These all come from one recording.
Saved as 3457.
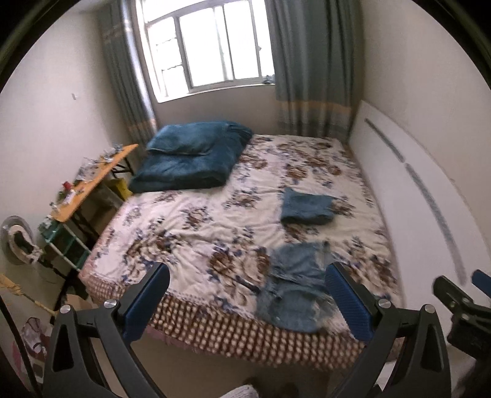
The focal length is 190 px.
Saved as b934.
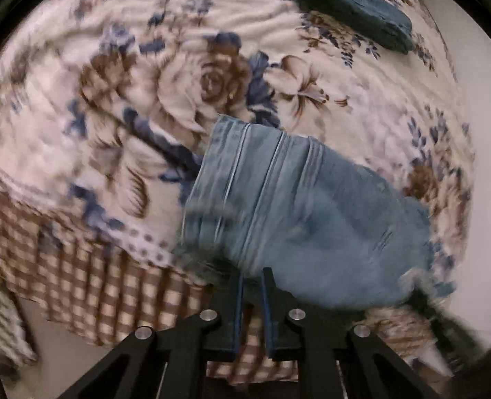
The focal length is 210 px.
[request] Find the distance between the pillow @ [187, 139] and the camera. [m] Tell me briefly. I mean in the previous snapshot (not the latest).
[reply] The pillow @ [187, 139] sits about 1.49 m away.
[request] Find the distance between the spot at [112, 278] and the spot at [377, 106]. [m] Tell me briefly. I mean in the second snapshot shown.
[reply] approx 0.46 m
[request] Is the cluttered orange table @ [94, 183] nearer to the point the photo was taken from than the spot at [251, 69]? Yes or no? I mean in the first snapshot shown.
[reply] yes
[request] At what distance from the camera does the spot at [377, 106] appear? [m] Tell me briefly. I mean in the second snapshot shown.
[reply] Looks like 0.25 m.
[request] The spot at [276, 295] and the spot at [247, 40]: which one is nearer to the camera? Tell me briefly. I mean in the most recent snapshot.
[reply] The spot at [276, 295].
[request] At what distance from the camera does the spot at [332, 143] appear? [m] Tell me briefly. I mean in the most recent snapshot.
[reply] Maybe 0.24 m.
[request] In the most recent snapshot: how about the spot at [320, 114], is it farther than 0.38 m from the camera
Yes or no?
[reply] no
